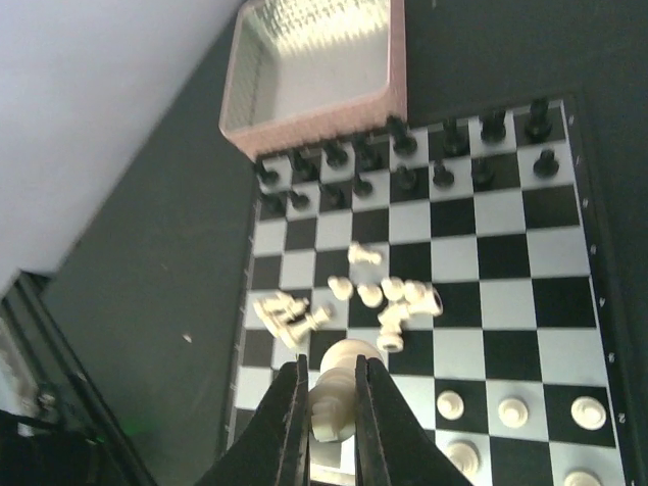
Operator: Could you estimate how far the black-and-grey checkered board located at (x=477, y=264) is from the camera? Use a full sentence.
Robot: From the viewpoint of this photo, the black-and-grey checkered board located at (x=477, y=264) is 273 mm away.
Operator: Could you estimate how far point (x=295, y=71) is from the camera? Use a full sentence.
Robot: From the viewpoint of this photo, point (x=295, y=71) is 436 mm away.
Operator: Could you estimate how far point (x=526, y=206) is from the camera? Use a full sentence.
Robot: From the viewpoint of this photo, point (x=526, y=206) is 272 mm away.
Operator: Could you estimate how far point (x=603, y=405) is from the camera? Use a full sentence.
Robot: From the viewpoint of this photo, point (x=603, y=405) is 220 mm away.
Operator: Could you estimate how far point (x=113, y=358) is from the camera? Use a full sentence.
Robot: From the viewpoint of this photo, point (x=113, y=358) is 419 mm away.
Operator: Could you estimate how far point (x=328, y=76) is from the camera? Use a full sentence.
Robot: From the viewpoint of this photo, point (x=328, y=76) is 411 mm away.
